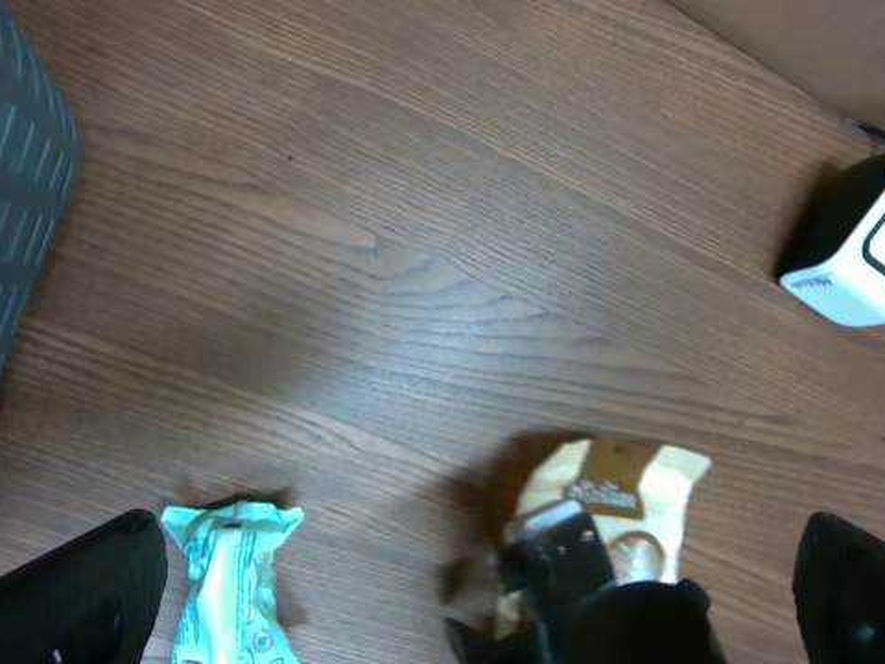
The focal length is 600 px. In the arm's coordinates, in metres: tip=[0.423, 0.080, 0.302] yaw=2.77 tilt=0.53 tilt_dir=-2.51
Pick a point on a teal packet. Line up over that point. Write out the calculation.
Teal packet: at (229, 537)
Spot straight below the gripper: (326, 376)
Error right in the image: about -0.057 m
Error up in the image: about -0.089 m
Image right, in the arm's axes = (cos(yaw), sin(yaw)) = (cos(2.77), sin(2.77)) = (-0.932, 0.363)
Image up, in the arm's axes = (-sin(yaw), cos(yaw)) = (-0.363, -0.932)
Move = error right * image right + error up * image up = -0.057 * (-0.932, 0.363) + (-0.089) * (-0.363, -0.932) = (0.085, 0.062) m
Target = tip + move = (0.423, 0.080) + (0.085, 0.062) = (0.508, 0.142) m
Length of the move = sqrt(0.085^2 + 0.062^2) = 0.105 m
Lined up to begin with (within 0.02 m)? 0.105 >= 0.02, so no
